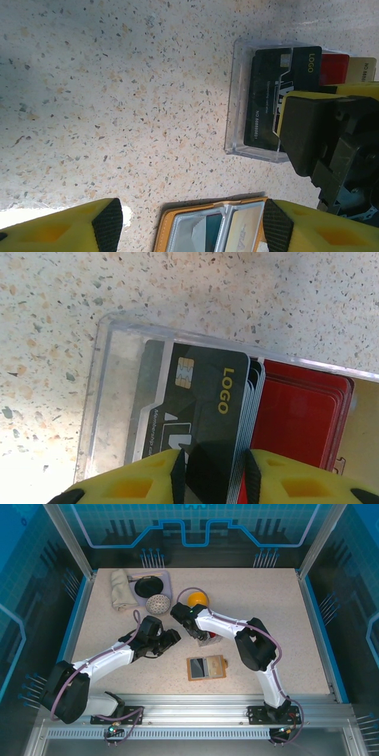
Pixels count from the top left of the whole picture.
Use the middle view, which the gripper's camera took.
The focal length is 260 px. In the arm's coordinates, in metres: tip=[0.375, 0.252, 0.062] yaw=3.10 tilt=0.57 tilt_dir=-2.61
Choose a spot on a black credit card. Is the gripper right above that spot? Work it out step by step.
Black credit card: pixel (197, 403)
Spot straight below the gripper: (215, 462)
Error right in the image ≈ -0.004 m
Error up in the image ≈ 0.021 m
Image right, in the arm's axes = (cos(yaw), sin(yaw)) = (cos(3.10), sin(3.10)) = (-0.999, 0.042)
Image up, in the arm's axes = (-sin(yaw), cos(yaw)) = (-0.042, -0.999)
Move = error right × image right + error up × image up = -0.004 × (-0.999, 0.042) + 0.021 × (-0.042, -0.999) = (0.003, -0.021) m
Goal = tip + move = (0.375, 0.252) + (0.003, -0.021) = (0.378, 0.231) m
Distance to move = √(0.003² + (-0.021)²) = 0.021 m
Lined up (within 0.02 m)? 0.021 ≥ 0.02, so no
